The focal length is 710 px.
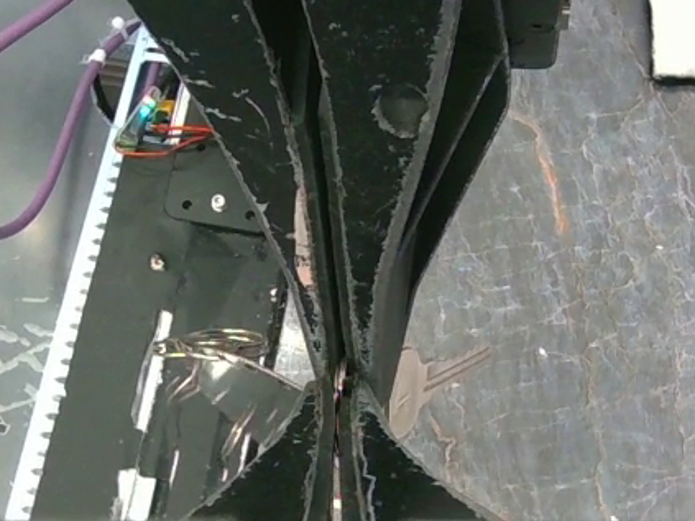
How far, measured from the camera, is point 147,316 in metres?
0.427

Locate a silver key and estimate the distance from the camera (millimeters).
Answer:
(423, 387), 423 millimeters

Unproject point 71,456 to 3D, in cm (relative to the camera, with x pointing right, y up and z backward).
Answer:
(-15.9, -11.2, -40.0)

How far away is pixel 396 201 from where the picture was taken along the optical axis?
0.118 metres

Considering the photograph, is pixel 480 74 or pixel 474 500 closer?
pixel 480 74

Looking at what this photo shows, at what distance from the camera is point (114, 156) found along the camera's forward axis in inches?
18.12

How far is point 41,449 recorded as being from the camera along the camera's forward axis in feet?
1.316

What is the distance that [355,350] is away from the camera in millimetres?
142

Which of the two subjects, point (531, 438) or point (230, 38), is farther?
point (531, 438)

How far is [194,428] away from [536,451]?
20.2 centimetres

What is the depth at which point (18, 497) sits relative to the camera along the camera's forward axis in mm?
392

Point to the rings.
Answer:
[212, 345]

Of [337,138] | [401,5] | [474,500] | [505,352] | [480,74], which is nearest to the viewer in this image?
[401,5]

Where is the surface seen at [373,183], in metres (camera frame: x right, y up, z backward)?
(0.004, 0.012, -0.115)

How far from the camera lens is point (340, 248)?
0.128m

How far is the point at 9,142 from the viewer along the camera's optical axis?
1.512 feet

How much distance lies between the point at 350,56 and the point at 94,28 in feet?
1.472

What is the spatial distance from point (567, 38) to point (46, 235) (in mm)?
372
